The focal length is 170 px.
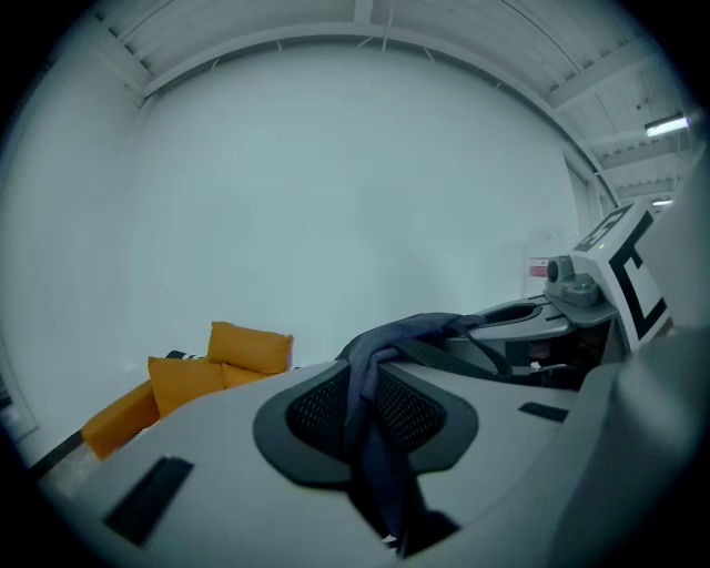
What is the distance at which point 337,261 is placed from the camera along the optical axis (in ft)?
2.224

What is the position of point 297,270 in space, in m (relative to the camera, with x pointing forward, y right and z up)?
(0.665, -0.241, 0.049)

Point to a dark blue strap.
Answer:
(366, 378)

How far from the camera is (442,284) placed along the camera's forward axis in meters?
0.717

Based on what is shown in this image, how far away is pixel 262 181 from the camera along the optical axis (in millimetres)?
625

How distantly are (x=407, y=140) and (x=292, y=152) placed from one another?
22.17 inches

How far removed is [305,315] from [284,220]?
0.413 m

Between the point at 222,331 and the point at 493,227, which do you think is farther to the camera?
the point at 493,227

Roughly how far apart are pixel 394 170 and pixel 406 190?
0.111 meters

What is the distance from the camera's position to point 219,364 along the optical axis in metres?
0.520

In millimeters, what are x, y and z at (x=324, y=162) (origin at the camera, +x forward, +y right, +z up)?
(645, -142, 533)

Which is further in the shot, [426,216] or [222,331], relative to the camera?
[426,216]

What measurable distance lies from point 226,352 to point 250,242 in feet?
1.523

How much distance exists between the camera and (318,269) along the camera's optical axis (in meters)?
0.673

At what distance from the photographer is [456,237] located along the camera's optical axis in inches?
28.08

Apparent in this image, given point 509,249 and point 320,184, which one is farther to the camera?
point 509,249

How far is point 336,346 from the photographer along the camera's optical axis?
695mm

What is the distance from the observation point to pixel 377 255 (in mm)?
690
